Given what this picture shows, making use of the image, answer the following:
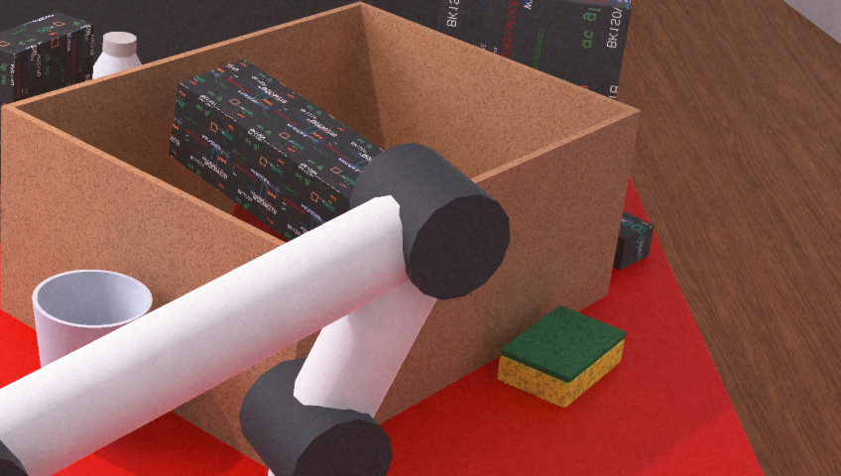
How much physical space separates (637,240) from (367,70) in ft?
0.94

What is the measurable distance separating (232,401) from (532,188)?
11.09 inches

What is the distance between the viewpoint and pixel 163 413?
941 mm

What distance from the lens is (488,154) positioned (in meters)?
1.51

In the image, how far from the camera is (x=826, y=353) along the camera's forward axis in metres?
3.24

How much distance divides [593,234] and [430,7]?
613mm

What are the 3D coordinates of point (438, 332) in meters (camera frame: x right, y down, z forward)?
(0.013, 0.069, 1.279)

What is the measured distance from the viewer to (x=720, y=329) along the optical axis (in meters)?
3.28

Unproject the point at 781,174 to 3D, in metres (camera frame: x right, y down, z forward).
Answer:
(0.821, -0.145, 3.965)

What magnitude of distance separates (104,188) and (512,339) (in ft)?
1.15

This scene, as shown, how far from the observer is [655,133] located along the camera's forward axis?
4095mm

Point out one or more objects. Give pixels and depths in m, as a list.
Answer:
- sponge (560,356): 1.319 m

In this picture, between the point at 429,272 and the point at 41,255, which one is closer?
the point at 429,272

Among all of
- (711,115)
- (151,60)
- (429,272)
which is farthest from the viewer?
(711,115)

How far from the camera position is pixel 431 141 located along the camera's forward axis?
154.4 cm

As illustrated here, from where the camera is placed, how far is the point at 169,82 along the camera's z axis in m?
1.39

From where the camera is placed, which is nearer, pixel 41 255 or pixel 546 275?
pixel 41 255

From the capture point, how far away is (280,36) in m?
1.48
